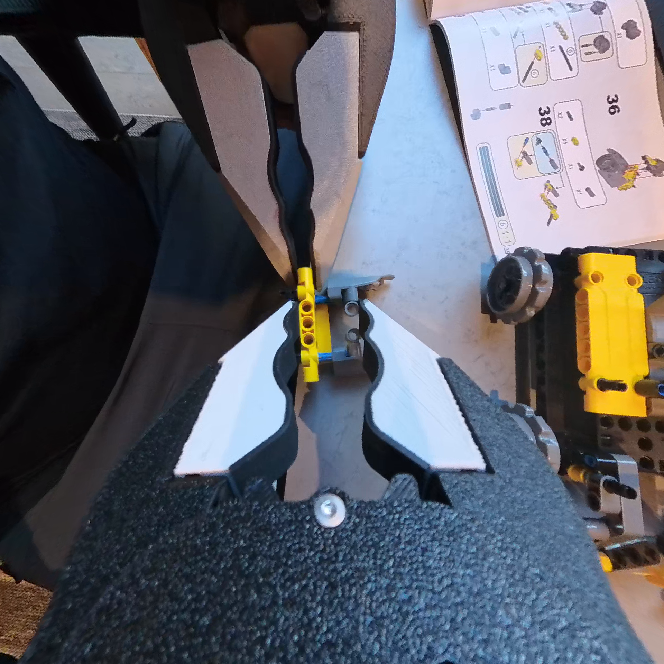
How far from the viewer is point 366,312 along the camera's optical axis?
0.410 ft

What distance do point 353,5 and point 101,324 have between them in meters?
0.255

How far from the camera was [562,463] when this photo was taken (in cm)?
13.3

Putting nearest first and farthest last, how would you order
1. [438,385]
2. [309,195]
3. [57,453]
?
[438,385]
[309,195]
[57,453]

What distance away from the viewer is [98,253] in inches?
8.36

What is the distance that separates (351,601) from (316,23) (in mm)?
166

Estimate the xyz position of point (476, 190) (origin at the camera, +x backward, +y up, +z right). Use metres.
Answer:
(-0.176, 0.090, 0.092)

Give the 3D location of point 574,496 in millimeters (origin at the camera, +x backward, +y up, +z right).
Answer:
(-149, -88, 130)

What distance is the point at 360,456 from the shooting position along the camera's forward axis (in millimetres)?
155

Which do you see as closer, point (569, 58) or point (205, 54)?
point (205, 54)

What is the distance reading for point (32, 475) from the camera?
0.229m

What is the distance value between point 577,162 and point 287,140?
19.6 cm

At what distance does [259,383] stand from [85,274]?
0.669 ft

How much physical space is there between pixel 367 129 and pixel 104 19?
0.981 feet

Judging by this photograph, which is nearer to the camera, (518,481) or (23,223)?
(518,481)

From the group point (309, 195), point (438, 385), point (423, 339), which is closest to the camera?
point (438, 385)

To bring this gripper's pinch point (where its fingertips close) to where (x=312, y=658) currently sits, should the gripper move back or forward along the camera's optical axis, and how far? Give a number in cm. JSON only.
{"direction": "back", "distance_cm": 11.6}

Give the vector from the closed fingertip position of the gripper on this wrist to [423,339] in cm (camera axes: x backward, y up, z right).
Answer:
(-1.1, -1.8, 5.5)

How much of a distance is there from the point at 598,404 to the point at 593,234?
0.372 ft

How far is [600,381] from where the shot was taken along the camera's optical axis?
0.119 m

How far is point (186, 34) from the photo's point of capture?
3.98 inches

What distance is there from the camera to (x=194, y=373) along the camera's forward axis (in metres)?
0.254

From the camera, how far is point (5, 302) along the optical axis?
0.527 ft

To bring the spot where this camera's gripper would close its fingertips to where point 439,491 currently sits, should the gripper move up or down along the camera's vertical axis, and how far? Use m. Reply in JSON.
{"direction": "down", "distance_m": 0.049}

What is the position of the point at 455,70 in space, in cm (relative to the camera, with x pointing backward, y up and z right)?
(-17.7, 16.6, 7.8)

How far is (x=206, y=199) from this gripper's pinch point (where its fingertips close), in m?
0.208

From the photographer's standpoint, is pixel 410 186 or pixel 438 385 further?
pixel 410 186
